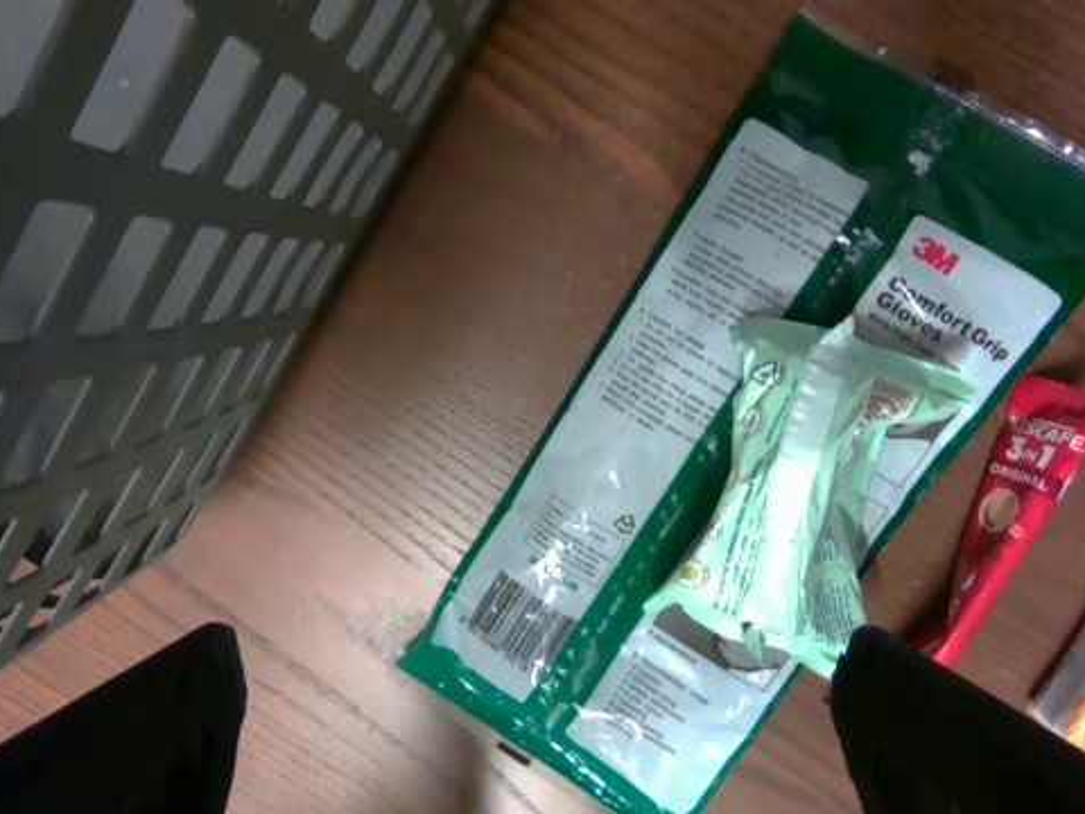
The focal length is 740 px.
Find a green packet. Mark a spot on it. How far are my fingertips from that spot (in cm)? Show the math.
Where the fingertips would meet: pixel (522, 667), depth ≈ 9.5 cm
Green packet: pixel (765, 586), depth ≈ 24.6 cm
Ahead = object depth - fingertip depth = 24.6 - 9.5 = 15.1 cm
Right of the fingertips ≈ 8.0 cm
Down from the fingertips ≈ 2.6 cm
Straight-line distance = √(ahead² + right² + down²) = √(15.1² + 8.0² + 2.6²) = 17.3 cm
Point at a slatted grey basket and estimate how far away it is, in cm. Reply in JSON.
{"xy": [102, 166], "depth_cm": 11.5}
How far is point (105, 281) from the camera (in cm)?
13.4
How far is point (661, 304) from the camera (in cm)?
27.6
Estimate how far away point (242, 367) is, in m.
0.232
